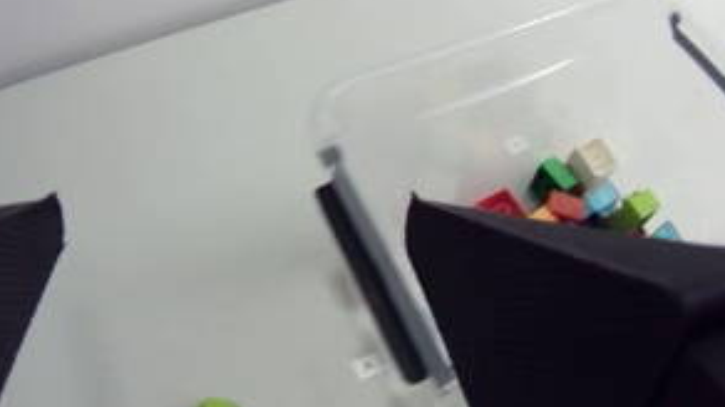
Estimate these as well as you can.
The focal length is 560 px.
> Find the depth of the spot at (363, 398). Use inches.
14 in
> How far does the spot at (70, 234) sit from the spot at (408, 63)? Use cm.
29 cm
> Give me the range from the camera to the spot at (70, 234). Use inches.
16 in
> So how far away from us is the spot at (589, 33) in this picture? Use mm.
349 mm
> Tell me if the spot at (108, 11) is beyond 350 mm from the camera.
Yes
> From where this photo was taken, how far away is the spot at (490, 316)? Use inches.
3 in
